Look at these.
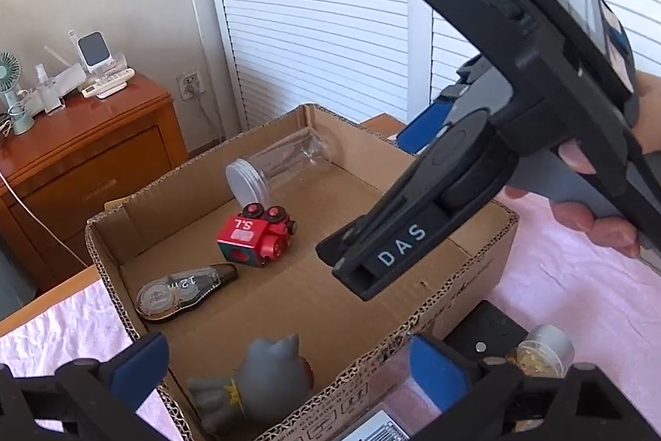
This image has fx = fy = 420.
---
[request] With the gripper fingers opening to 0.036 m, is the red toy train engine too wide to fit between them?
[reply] yep
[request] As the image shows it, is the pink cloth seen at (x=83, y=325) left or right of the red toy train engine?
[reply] left
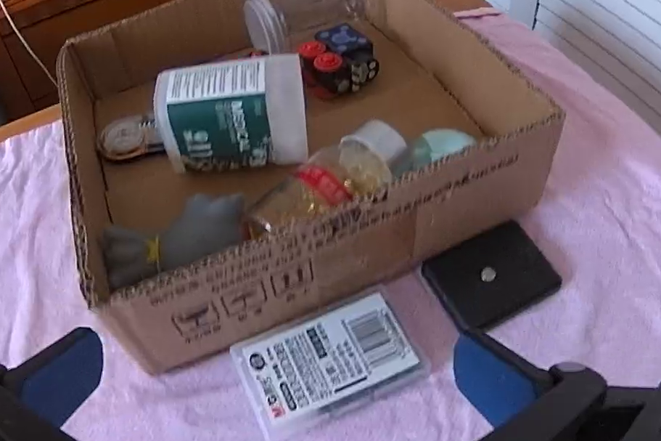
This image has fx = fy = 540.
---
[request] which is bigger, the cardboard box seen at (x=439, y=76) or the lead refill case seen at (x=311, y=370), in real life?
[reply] cardboard box
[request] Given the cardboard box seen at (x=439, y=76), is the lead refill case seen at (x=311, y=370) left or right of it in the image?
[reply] left
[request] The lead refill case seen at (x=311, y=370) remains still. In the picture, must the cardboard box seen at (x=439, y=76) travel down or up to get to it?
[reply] down
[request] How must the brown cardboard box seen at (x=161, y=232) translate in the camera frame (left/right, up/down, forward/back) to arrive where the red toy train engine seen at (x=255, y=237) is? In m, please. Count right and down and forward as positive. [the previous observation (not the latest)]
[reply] 0.09, 0.00, -0.05
